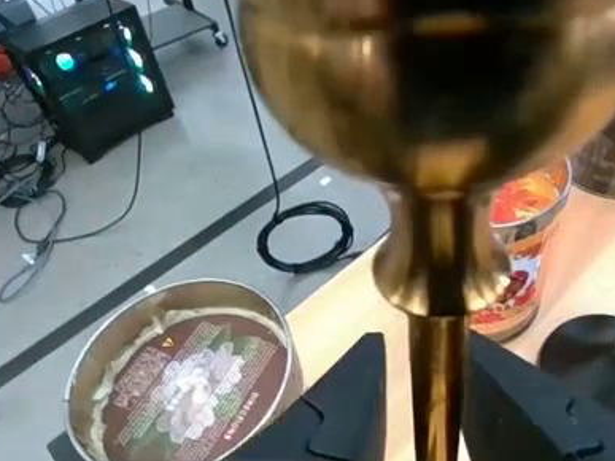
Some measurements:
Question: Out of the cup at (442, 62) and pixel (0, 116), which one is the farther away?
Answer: Pixel (0, 116) is the more distant one.

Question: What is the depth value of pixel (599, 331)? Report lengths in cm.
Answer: About 22.4 centimetres from the camera.

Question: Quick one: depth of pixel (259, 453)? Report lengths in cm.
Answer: Estimated at 5.9 centimetres.

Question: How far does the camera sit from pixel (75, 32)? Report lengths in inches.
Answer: About 84.4 inches.

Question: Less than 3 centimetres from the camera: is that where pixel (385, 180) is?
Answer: no

